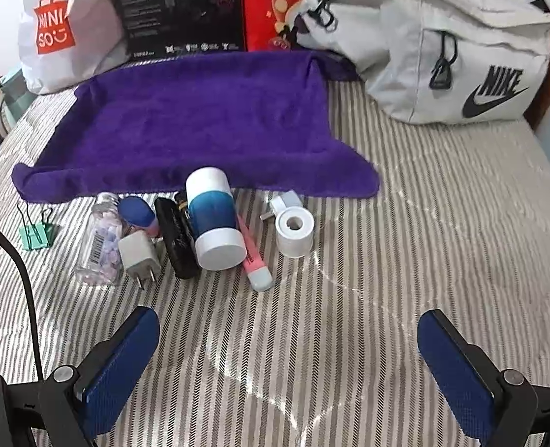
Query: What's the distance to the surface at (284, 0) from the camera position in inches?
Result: approx. 12.7 inches
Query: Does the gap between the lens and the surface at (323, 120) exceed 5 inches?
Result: yes
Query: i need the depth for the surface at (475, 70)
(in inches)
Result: approx. 9.8 inches
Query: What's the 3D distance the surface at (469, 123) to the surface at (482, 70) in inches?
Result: approx. 3.5 inches
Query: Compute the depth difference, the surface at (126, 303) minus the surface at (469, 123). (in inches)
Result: approx. -4.2 inches
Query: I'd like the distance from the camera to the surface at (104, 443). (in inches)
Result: approx. 6.1 inches
